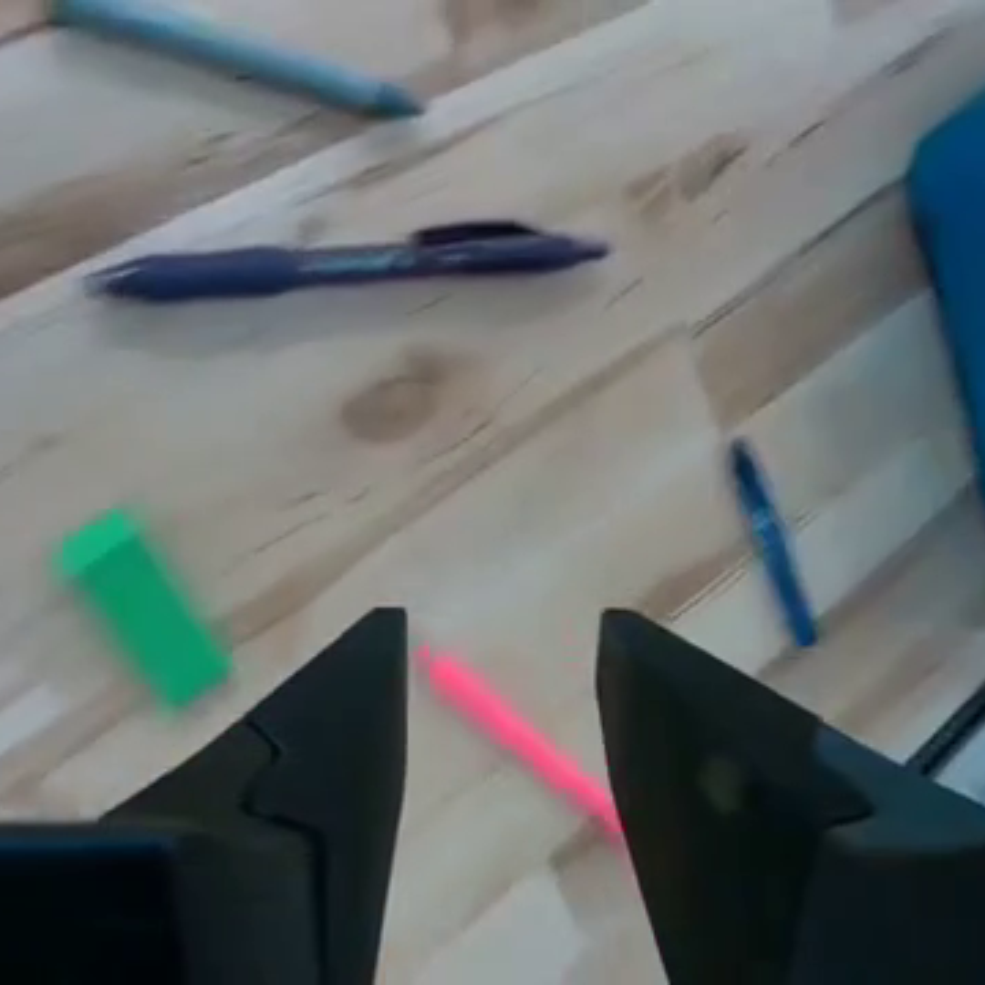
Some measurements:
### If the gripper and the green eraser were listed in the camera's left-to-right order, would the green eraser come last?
no

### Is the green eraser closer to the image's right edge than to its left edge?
no

